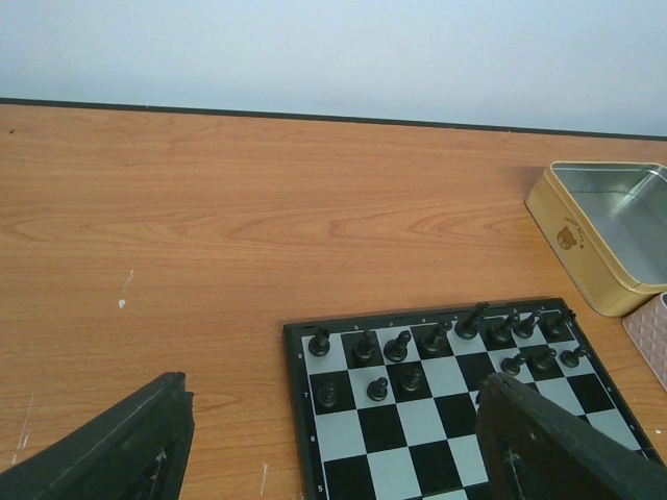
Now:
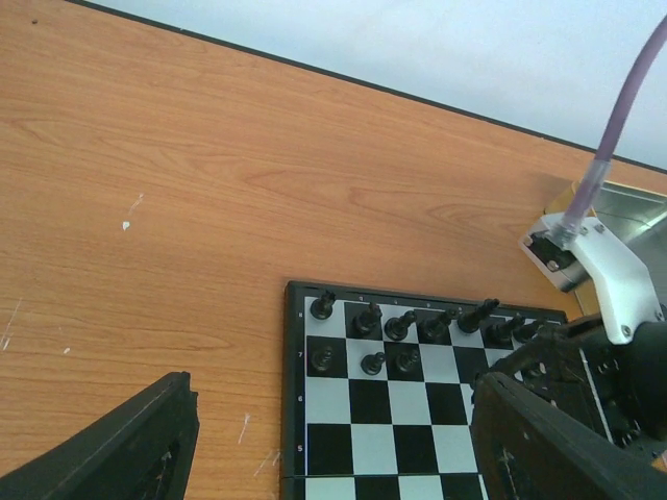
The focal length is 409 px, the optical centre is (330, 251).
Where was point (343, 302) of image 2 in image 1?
[339, 335]
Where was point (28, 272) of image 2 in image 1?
[37, 367]
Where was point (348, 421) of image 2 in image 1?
[364, 451]
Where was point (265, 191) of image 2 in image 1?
[248, 242]
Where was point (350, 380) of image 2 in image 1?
[359, 410]
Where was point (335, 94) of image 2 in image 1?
[300, 135]
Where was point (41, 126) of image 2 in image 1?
[30, 226]
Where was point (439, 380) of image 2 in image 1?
[447, 393]
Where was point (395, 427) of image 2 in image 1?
[411, 449]
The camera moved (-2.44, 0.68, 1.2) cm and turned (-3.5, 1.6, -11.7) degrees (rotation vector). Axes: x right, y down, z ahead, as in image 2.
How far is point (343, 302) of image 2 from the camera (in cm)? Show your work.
Match in image 1: (339, 335)
Lens distortion: small
With the camera's turn undone = (339, 335) rotated by (3.5, -1.6, 11.7) degrees = (313, 308)
Parallax in x = 313 − 343 = -30 px
Pixels from centre = 313 − 330 = -17 px
Depth = (focal length × move right − pixels from centre × move ahead) / parallax = (409 × (-2.44) − (-17) × 1.2) / (-30) = (-997.96 − (-20.4)) / (-30) = -977.56 / (-30) = 32.6 cm
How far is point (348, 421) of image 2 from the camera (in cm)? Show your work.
Match in image 1: (364, 451)
Lens distortion: small
With the camera's turn undone = (364, 451) rotated by (3.5, -1.6, 11.7) degrees = (314, 422)
Parallax in x = 314 − 348 = -34 px
Pixels from centre = 314 − 330 = -16 px
Depth = (focal length × move right − pixels from centre × move ahead) / parallax = (409 × (-2.44) − (-16) × 1.2) / (-34) = (-997.96 − (-19.2)) / (-34) = -978.76 / (-34) = 28.8 cm
